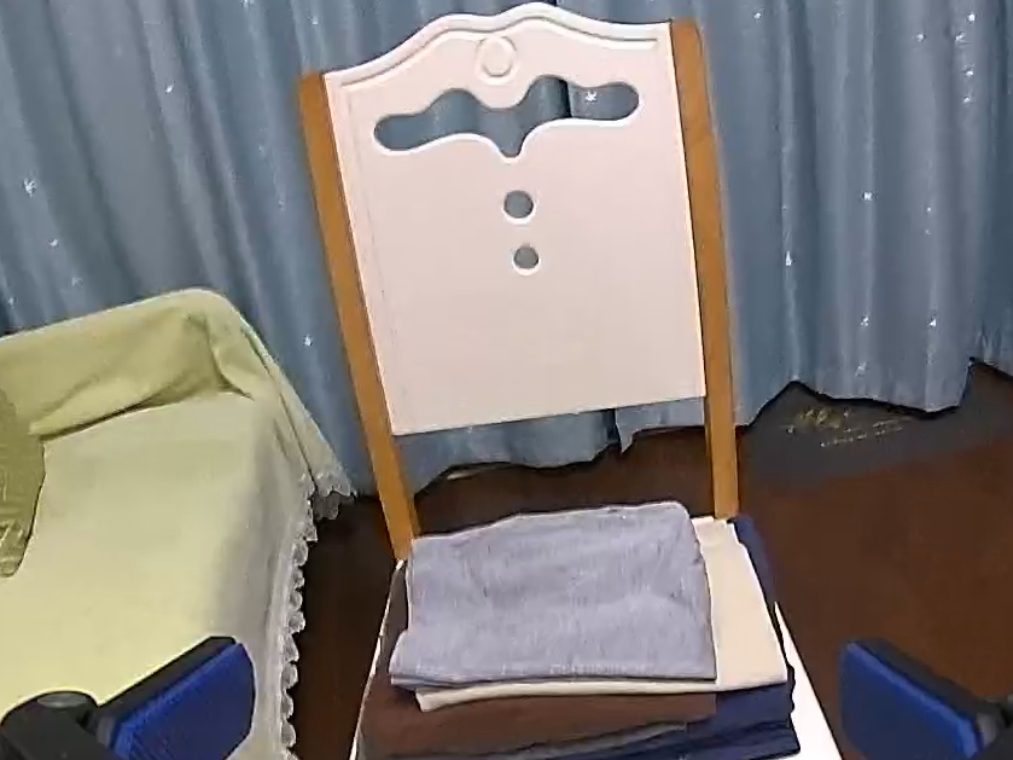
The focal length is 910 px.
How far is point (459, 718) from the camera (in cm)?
62.5
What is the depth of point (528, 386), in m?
0.910
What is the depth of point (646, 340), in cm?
88.4
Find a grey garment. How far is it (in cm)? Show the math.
Pixel: (605, 590)
Endpoints: (408, 600), (707, 590)
Size in the image = sqrt((707 - 408)^2 + (600 - 590)^2) = 299 px
Physical size ≈ 22.9 cm
Distance from the camera = focal length * physical size / size in the image = 910 * 22.9 / 299 = 69.7 cm
